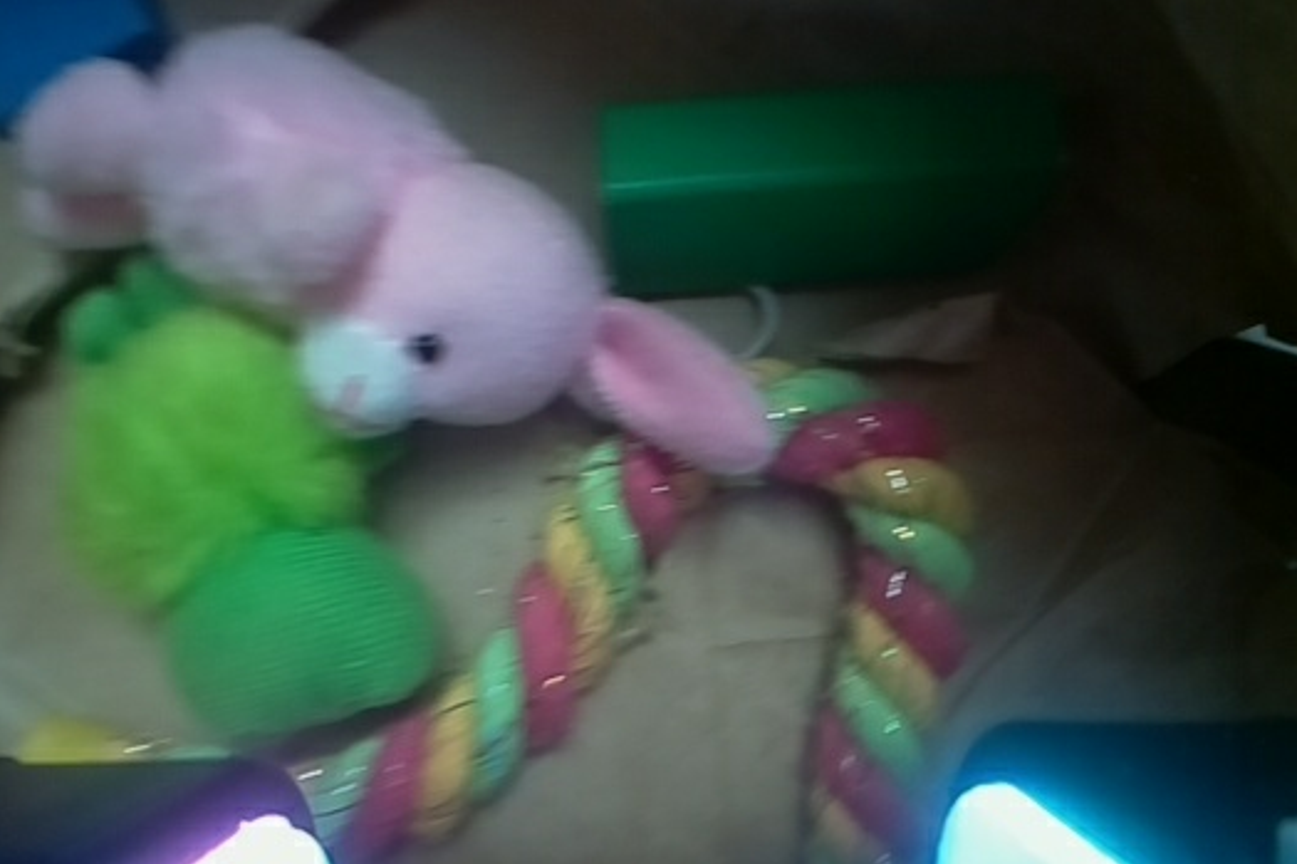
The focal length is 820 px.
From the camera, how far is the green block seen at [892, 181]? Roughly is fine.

approximately 10 centimetres

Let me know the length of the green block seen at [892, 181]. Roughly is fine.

approximately 6 centimetres

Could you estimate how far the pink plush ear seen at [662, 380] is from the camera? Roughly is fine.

approximately 10 centimetres

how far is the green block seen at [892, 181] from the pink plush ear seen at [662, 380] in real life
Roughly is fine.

approximately 4 centimetres

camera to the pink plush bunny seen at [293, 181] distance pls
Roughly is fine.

approximately 9 centimetres

